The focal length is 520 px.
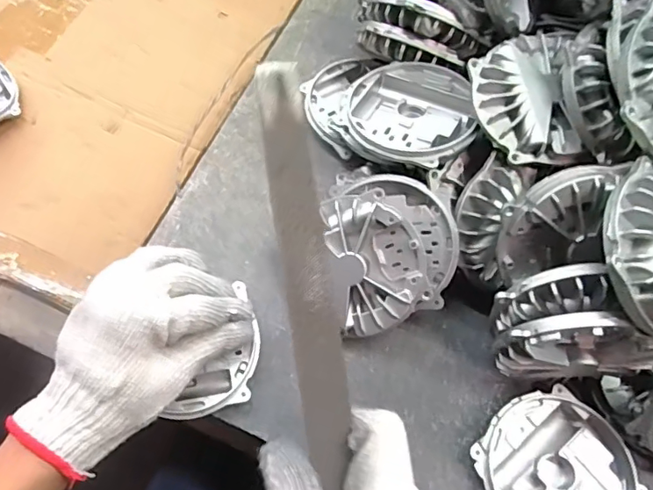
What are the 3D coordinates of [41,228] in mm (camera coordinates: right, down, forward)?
(-286, -16, 502)

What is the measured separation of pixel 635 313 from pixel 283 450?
0.746 feet

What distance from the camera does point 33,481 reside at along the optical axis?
297mm

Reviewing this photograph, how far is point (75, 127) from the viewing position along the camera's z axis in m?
0.562

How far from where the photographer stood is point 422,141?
418 mm

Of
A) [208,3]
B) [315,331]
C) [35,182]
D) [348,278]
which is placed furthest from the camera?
[208,3]

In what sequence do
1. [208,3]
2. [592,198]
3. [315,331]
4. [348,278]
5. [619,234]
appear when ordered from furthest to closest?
[208,3] > [348,278] > [592,198] > [619,234] > [315,331]

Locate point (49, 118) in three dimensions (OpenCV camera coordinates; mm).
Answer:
(-309, -141, 560)

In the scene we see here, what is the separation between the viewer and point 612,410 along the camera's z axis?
0.417 meters

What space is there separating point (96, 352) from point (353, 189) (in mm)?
227

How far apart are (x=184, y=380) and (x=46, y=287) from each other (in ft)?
0.718

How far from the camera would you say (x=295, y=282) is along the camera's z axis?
22.2 cm

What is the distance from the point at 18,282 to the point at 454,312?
0.403m

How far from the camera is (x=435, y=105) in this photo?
44.8cm

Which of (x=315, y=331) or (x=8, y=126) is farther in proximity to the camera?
(x=8, y=126)

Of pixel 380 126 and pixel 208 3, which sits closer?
pixel 380 126

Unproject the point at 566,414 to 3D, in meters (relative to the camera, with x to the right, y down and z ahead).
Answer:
(0.185, 0.132, 0.418)

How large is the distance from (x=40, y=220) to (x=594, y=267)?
489 millimetres

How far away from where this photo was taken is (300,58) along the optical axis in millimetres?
558

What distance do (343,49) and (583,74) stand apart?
0.267m

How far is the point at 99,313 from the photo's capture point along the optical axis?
12.88 inches

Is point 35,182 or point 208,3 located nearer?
point 35,182

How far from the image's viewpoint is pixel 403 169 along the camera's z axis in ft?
1.517
